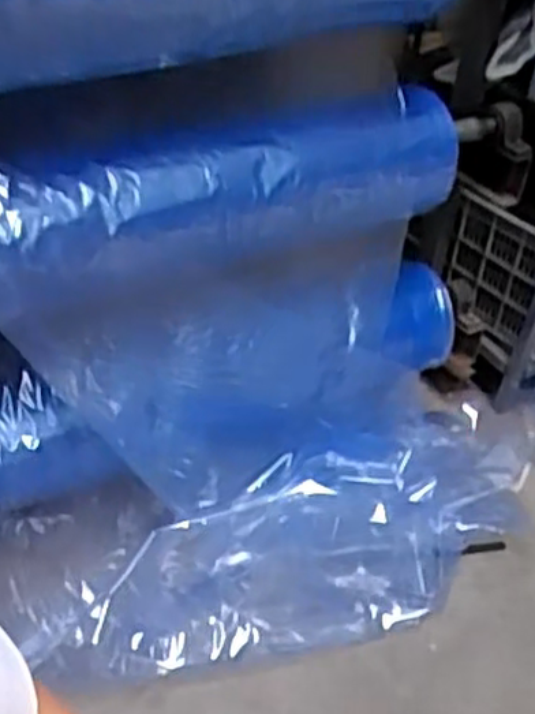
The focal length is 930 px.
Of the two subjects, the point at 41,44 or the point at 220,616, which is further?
the point at 220,616

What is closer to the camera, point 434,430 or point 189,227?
point 189,227

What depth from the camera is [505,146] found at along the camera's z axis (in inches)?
72.88

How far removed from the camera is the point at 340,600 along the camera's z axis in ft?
5.57

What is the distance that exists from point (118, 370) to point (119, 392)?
0.151 feet

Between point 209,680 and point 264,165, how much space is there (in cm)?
85.4

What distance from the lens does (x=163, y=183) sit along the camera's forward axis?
56.19 inches

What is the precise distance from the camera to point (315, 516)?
1658mm

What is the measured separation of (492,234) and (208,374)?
80.5 cm

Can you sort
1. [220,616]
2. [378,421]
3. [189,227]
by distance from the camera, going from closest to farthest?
1. [189,227]
2. [220,616]
3. [378,421]

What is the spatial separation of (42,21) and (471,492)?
46.30 inches

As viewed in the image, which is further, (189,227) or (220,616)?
(220,616)

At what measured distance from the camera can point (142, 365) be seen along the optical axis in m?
1.60

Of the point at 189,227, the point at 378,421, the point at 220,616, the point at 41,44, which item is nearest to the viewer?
the point at 41,44

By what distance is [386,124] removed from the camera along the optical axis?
154.6 cm

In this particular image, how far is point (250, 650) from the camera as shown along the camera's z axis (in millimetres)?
1594

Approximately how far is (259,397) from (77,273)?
50.1 cm

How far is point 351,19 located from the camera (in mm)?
1480

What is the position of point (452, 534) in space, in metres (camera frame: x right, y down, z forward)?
(0.359, 0.349, 1.806)

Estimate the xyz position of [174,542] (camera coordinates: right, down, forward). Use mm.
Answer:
(-173, 343, 1680)

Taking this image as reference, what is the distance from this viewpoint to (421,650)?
1.67 m

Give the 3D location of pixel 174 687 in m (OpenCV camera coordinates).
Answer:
(-0.160, 0.566, 1.533)

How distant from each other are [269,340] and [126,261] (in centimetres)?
37.9
